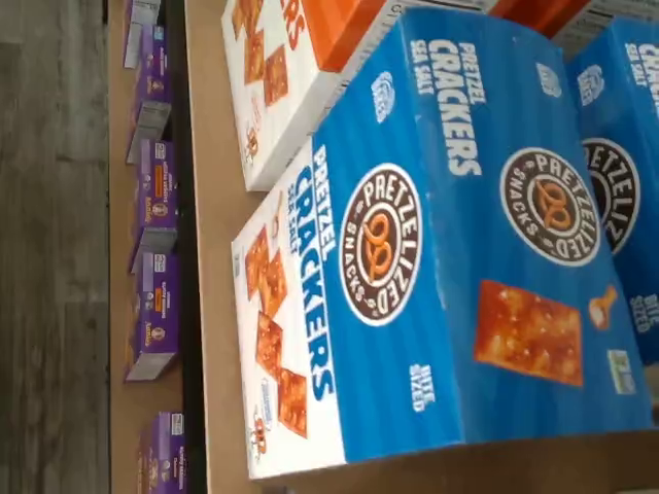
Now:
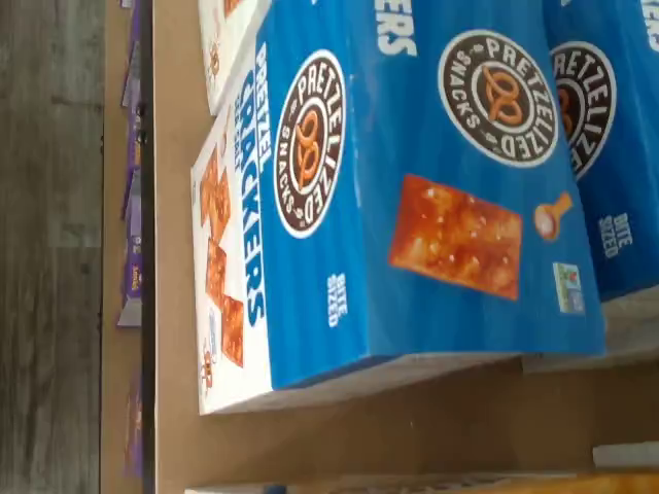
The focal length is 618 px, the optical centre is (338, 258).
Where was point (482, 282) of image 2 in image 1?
[553, 372]
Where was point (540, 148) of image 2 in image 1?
[587, 248]
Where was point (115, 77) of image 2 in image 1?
[120, 135]
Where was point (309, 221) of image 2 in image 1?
[383, 312]
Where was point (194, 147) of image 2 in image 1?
[232, 222]
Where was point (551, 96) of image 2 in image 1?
[591, 200]
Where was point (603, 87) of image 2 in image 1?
[627, 181]
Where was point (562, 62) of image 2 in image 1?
[587, 155]
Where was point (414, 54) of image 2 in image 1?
[479, 173]
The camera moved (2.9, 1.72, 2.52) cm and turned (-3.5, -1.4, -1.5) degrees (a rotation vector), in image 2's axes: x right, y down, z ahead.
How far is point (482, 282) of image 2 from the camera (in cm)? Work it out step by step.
Match in image 1: (553, 372)
Lens distortion: small
Without the rotation = (553, 372) rotated by (3.5, 1.4, 1.5) degrees = (565, 340)
Parallax in x = 565 - 482 = 83 px
Pixels from centre = 565 - 338 = 227 px
Depth = (focal length * move right - pixels from centre * move ahead) / parallax = (618 * 2.9 - 227 * 2.52) / 83 = (1792.2 - 572.04) / 83 = 1220.16 / 83 = 14.7 cm
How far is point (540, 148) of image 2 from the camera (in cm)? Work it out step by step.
Match in image 1: (587, 248)
Lens distortion: small
Without the rotation = (587, 248) rotated by (3.5, 1.4, 1.5) degrees = (606, 217)
Parallax in y = 217 - 148 = 69 px
Pixels from centre = 217 - 258 = -41 px
Depth = (focal length * move down - pixels from centre * move ahead) / parallax = (618 * 1.72 - (-41) * 2.52) / 69 = (1062.96 - (-103.32)) / 69 = 1166.28 / 69 = 16.9 cm
